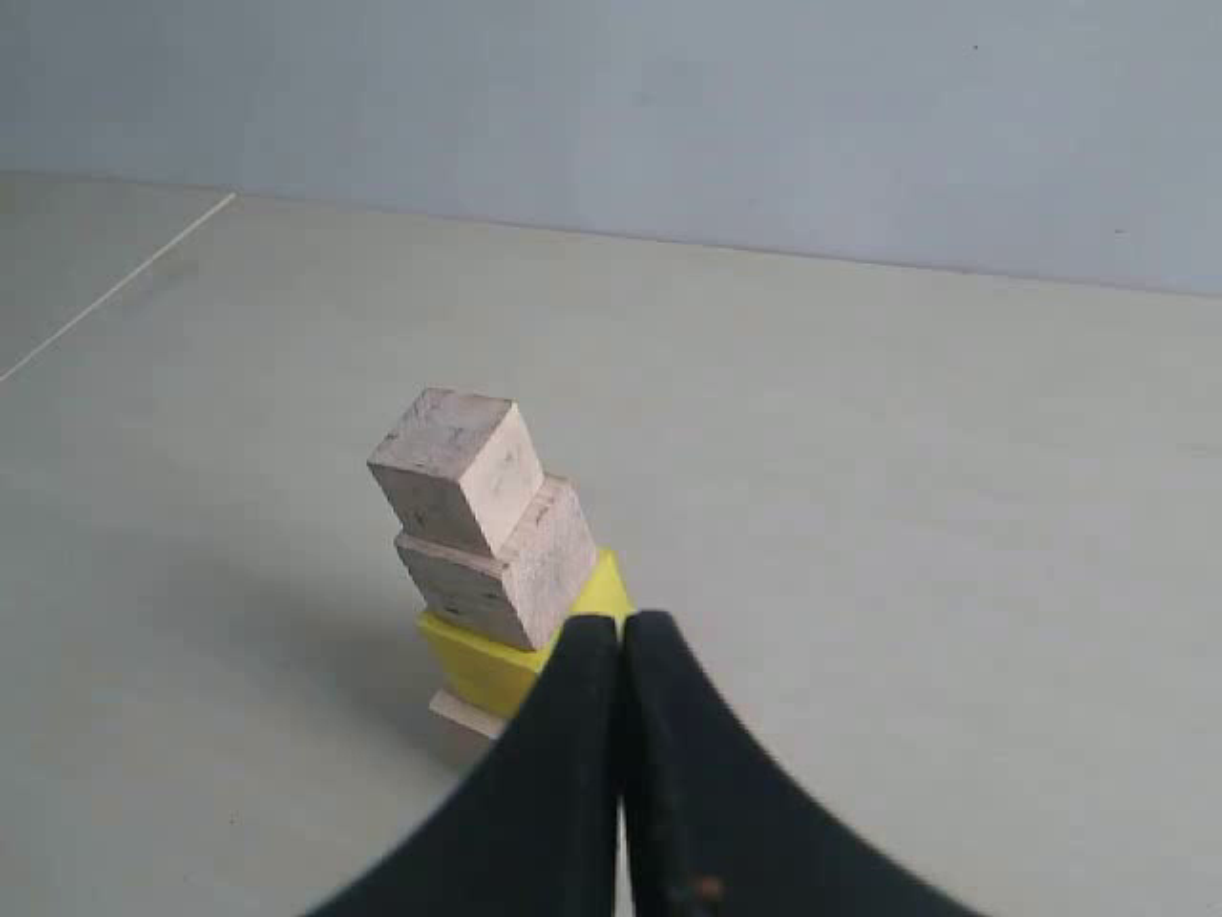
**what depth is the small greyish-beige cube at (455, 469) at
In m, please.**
0.309m from the camera.

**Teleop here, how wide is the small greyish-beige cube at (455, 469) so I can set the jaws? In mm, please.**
It's about 53mm across.

